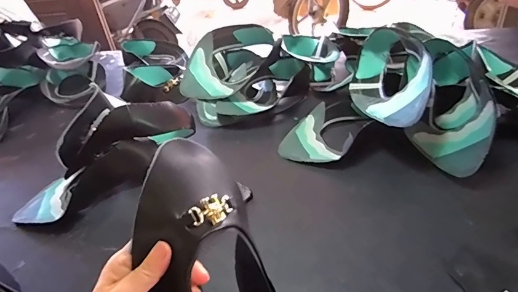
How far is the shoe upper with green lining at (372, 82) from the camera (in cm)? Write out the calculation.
Edges: (390, 27), (390, 126)
Physical span ≈ 18.8 cm
Span in the image = 126 - 27 = 99 px
Focal length ≈ 360 px
Depth = focal length · physical span / span in the image = 360 · 18.8 / 99 = 68.4 cm
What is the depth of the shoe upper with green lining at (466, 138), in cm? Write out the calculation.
Edges: (480, 69), (420, 153)
Physical span ≈ 18.2 cm
Span in the image = √((480 - 420)² + (153 - 69)²) = 103 px
Depth = focal length · physical span / span in the image = 360 · 18.2 / 103 = 63.6 cm
